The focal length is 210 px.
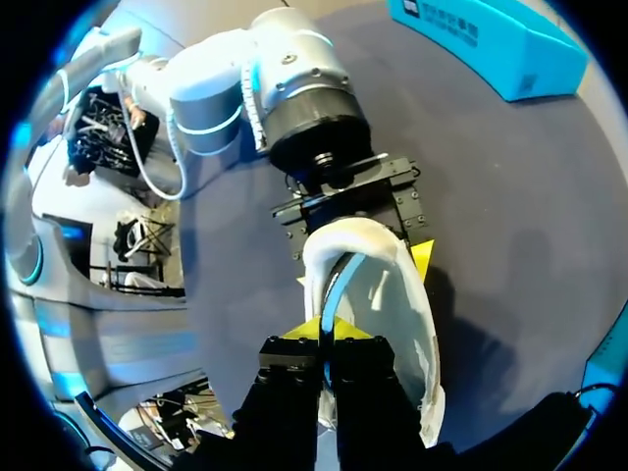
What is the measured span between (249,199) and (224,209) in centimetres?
6.0

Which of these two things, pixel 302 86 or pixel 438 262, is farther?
pixel 438 262

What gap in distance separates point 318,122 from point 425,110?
204 mm

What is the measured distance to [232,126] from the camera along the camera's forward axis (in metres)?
0.232

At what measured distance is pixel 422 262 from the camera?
0.156m

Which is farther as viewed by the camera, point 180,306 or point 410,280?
point 180,306

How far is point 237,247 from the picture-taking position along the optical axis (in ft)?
0.935

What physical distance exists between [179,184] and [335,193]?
4.451 feet

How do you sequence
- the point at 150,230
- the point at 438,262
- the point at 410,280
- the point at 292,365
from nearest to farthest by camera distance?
the point at 292,365 → the point at 410,280 → the point at 438,262 → the point at 150,230

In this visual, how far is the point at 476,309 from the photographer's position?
0.162 meters

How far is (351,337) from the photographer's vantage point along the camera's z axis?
3.70 inches

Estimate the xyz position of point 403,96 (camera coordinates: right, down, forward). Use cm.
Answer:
(10.5, -20.1, 22.1)

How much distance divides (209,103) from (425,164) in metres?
0.253

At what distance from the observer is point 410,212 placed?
0.159 metres

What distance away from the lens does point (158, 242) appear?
1731 mm

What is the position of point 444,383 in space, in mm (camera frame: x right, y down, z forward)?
(127, 154, 158)

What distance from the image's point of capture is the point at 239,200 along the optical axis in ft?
0.977
